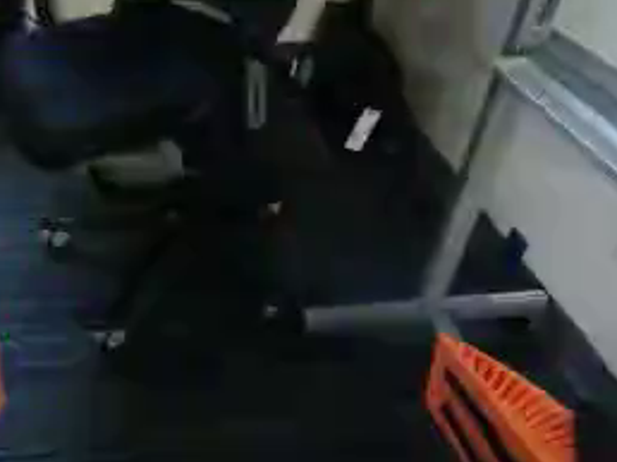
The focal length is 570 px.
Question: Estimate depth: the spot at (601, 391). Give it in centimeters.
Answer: Depth: 123.2 cm.

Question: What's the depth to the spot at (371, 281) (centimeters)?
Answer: Maybe 145.4 cm.

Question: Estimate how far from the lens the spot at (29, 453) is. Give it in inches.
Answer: It's about 38.6 in away.

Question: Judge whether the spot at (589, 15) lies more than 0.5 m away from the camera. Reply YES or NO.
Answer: YES.

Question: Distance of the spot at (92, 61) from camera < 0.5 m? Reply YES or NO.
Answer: NO.

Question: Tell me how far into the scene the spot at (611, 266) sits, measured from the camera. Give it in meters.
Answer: I'd say 1.203 m.

